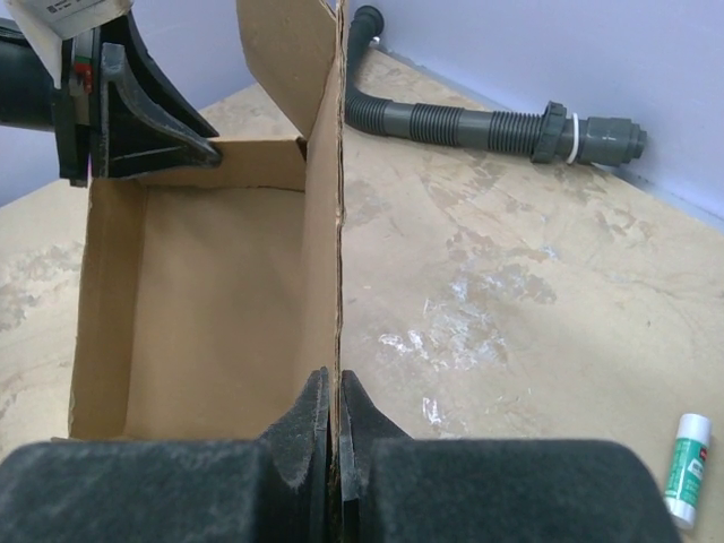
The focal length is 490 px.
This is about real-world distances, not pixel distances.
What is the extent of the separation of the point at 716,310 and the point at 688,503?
0.616 feet

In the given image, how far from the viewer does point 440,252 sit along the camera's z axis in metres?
0.527

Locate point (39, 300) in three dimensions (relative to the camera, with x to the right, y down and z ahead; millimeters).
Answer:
(-380, 34, 557)

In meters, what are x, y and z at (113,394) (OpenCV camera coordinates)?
(-0.195, 0.096, 0.374)

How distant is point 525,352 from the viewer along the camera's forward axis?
0.441 metres

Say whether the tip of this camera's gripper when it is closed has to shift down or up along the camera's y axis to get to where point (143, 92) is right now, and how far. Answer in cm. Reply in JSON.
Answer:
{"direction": "up", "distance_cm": 13.4}

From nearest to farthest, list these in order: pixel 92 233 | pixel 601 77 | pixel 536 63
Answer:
pixel 92 233, pixel 601 77, pixel 536 63

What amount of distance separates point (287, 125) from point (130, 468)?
0.728 metres

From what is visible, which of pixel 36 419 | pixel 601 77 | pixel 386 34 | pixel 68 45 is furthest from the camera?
pixel 386 34

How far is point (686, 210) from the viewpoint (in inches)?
21.25

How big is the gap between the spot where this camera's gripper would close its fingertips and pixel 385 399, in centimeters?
29.5

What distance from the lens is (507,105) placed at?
0.687 metres

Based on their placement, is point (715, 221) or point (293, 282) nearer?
point (293, 282)

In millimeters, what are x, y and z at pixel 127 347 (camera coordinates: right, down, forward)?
(-192, 63, 391)

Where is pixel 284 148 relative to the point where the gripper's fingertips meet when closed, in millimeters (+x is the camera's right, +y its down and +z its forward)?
(-46, -114, 195)

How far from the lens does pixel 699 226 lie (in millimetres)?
507

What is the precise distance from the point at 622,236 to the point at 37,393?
2.014 feet

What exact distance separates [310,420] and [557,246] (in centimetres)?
47.1

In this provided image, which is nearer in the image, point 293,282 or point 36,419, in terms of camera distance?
point 293,282

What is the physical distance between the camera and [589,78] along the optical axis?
1.893ft

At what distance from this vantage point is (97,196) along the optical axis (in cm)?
35.5

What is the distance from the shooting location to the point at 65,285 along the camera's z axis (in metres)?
0.566

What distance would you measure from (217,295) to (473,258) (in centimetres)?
26.5

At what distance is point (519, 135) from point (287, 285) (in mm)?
350

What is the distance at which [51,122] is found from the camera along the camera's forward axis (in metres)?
0.267

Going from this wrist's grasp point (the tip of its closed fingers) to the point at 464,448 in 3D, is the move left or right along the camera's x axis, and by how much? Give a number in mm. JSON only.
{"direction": "right", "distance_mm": 16}

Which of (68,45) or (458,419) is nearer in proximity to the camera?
(68,45)
